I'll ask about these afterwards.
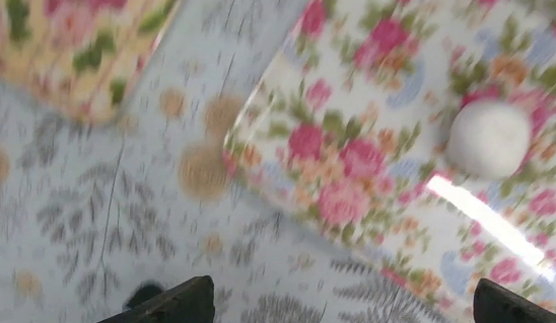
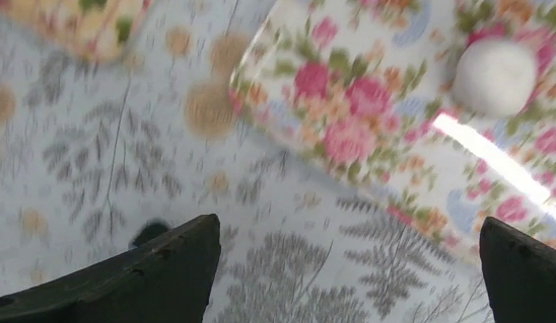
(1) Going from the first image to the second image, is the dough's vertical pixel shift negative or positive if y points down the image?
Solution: negative
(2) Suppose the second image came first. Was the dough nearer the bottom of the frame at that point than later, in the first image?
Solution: no
